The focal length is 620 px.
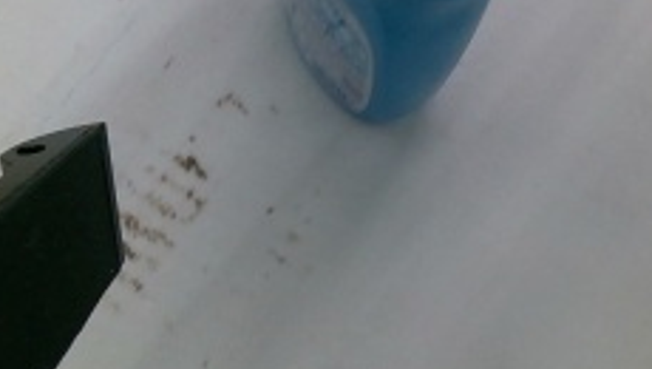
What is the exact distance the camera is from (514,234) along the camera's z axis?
0.272 m

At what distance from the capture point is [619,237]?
0.894 ft

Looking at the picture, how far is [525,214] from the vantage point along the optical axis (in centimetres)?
27.3

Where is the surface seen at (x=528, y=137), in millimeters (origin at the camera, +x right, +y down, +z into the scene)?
(92, -21, 275)

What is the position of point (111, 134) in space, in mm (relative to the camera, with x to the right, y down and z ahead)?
(-94, -22, 274)

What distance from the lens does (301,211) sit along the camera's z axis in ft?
0.893

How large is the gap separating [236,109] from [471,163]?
4.25 inches

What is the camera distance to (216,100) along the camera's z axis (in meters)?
0.275

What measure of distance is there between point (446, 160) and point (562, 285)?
7.5 centimetres

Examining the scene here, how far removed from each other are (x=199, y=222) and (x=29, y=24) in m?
0.119

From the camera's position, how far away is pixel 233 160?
0.273 m

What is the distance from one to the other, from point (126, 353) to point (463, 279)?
0.146 meters

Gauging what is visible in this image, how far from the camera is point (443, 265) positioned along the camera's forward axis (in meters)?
0.271

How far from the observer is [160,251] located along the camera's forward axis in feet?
0.887

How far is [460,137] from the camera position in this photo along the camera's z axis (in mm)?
275

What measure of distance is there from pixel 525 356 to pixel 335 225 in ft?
0.327

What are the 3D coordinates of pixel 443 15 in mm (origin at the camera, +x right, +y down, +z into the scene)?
(29, -41, 145)

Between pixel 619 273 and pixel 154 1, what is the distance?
24.3cm
